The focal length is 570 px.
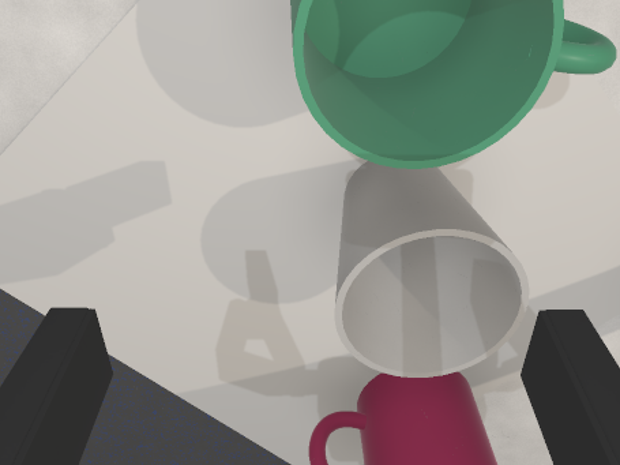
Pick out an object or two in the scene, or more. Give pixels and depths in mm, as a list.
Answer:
- cup [421,281]: 282 mm
- mug [427,25]: 243 mm

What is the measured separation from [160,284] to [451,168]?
0.565ft

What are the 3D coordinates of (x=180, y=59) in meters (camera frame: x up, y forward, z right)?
(0.078, 0.251, -0.058)

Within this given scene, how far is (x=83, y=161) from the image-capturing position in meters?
0.278

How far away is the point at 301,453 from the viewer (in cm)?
41.5

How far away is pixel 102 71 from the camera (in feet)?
0.831

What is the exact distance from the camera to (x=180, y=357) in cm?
35.6

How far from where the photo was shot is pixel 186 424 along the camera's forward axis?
176.0 cm

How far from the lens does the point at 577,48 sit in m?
0.180

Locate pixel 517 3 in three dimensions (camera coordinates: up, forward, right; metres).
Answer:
(0.078, 0.189, 0.071)

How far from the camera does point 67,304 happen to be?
32.9 cm

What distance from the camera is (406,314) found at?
26.9 centimetres
